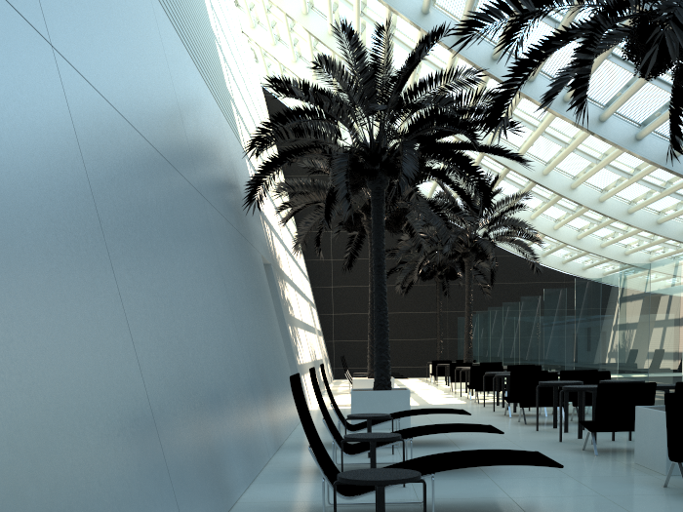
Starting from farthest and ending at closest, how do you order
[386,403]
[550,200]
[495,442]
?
[550,200]
[386,403]
[495,442]

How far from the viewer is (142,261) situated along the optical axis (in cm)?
639

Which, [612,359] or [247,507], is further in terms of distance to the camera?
[612,359]

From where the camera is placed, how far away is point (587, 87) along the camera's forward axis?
8.29 metres

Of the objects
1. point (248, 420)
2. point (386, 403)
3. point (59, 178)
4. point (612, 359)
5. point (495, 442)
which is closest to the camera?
point (59, 178)

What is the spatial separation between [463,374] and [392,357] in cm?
1315

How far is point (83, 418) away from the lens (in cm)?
408

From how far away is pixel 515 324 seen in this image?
83.4 feet

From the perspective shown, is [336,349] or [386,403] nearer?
[386,403]

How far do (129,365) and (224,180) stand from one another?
8763 mm

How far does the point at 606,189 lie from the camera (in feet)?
88.6

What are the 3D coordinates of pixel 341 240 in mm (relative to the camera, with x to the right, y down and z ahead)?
(22, -648, 39776)

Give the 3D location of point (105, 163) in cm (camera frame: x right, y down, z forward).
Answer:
(-161, -61, 614)

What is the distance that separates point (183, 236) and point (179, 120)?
92.9 inches

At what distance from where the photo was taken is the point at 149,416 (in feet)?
17.4

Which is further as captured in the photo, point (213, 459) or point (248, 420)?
point (248, 420)

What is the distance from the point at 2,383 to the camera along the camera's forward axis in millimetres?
3299

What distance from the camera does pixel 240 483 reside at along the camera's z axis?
7781 mm

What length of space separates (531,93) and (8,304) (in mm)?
18878

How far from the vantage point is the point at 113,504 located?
4113 millimetres

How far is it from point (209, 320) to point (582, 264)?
107 feet

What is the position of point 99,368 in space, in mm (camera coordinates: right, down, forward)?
(-1302, 593, 4570)

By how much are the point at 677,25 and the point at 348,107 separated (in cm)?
829
